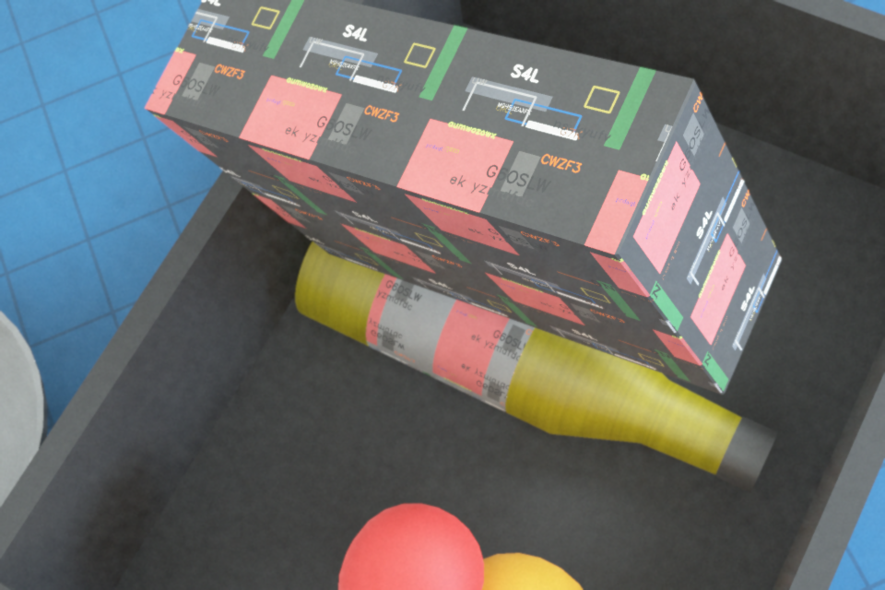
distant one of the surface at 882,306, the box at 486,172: the surface at 882,306
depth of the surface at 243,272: 60 cm
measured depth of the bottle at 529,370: 58 cm
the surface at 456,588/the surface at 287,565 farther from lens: the surface at 287,565
